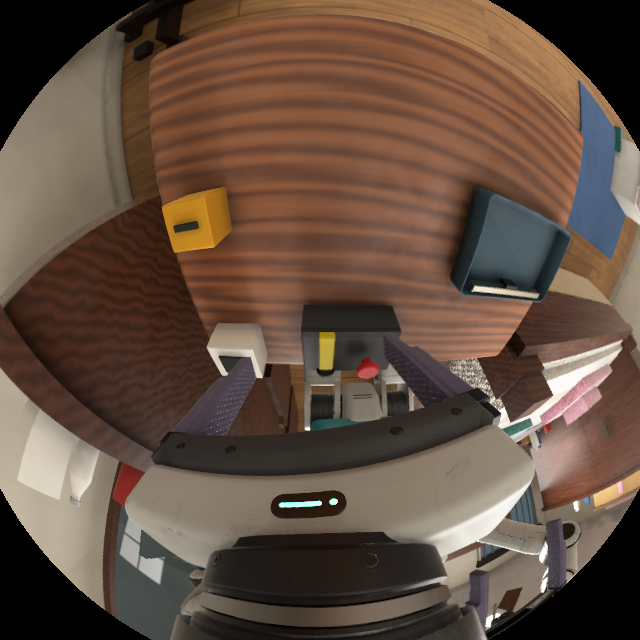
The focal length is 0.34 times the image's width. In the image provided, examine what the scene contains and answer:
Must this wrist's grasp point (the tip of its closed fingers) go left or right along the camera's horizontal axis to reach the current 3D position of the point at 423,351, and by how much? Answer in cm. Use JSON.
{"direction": "right", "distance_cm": 7.6}

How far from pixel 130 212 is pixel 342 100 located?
0.294m

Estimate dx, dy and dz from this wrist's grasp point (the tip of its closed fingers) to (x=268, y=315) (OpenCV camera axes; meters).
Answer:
(-0.070, -0.042, 0.093)

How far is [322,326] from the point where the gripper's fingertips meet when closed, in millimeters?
55

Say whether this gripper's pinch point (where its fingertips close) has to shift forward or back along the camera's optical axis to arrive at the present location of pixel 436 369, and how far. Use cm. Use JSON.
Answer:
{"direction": "back", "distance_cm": 9.0}

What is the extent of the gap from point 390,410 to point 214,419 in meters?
0.673

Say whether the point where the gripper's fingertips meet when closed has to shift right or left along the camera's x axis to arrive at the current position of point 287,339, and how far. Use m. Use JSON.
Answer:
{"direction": "left", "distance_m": 0.048}

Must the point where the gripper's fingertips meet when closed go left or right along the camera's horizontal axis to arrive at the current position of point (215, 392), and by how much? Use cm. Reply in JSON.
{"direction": "left", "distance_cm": 7.0}

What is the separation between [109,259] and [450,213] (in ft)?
1.349

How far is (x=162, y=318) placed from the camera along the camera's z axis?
0.974 ft

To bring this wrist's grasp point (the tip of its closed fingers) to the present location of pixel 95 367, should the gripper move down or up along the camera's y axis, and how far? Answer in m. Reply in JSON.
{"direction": "down", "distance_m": 0.019}

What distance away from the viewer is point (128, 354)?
21.5cm

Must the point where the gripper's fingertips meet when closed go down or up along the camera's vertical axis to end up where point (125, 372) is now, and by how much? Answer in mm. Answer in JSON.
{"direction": "down", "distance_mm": 35}

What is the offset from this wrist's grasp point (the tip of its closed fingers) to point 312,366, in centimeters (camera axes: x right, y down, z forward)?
(-0.8, 2.7, 8.8)

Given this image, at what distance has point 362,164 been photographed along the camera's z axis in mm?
169

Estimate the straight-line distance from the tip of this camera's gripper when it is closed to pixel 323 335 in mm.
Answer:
44

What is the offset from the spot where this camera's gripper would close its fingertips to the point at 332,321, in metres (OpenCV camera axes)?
(0.017, -0.034, 0.053)

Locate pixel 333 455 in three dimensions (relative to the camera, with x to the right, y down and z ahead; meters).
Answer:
(0.004, 0.042, 0.058)

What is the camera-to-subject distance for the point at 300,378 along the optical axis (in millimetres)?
1837

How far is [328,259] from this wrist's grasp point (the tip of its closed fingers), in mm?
111
